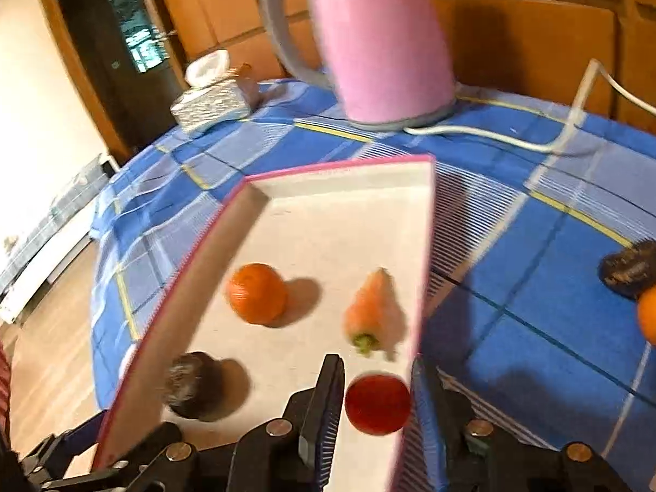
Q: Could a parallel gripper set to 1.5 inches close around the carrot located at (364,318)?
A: Yes.
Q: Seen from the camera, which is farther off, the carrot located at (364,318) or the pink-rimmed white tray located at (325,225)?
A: Farther: the pink-rimmed white tray
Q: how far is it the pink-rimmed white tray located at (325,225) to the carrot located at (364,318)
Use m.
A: Around 0.117 meters.
